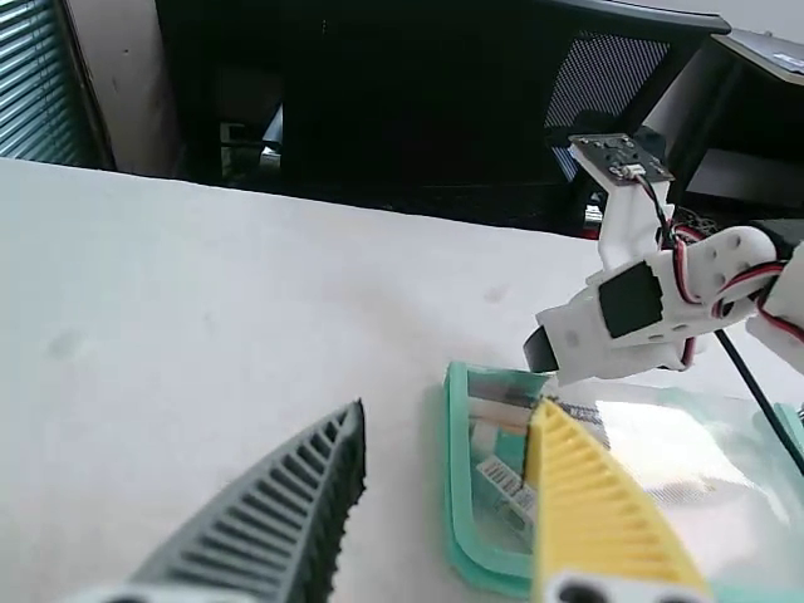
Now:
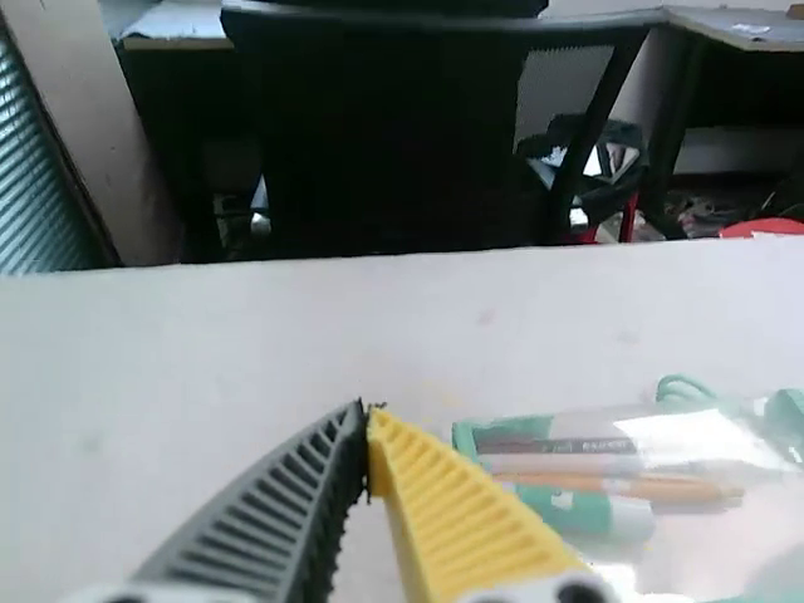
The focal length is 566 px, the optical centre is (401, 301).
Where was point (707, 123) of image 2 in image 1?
[727, 148]
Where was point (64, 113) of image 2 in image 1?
[83, 4]
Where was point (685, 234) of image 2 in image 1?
hidden
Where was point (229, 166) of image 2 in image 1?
[242, 95]
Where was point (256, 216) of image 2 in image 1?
[267, 150]
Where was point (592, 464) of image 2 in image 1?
hidden
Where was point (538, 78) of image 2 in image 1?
[586, 62]
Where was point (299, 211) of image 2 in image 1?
[311, 153]
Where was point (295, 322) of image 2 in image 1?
[294, 265]
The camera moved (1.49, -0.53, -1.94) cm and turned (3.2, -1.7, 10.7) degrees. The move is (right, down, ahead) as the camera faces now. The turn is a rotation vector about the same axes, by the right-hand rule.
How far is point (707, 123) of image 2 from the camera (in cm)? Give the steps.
In image 1: (727, 148)
Lens distortion: small
With the camera's turn undone = (727, 148) rotated by (-3.2, 1.7, -10.7) degrees = (713, 120)
Parallax in x = 713 - 707 = 6 px, too small to triangulate
Depth: about 230.0 cm
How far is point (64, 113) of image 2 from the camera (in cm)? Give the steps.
In image 1: (83, 4)
Lens distortion: small
With the camera's turn undone = (83, 4) rotated by (-3.2, 1.7, -10.7) degrees = (68, 107)
Parallax in y = 107 - 113 = -6 px, too small to triangulate
Depth: about 100.5 cm
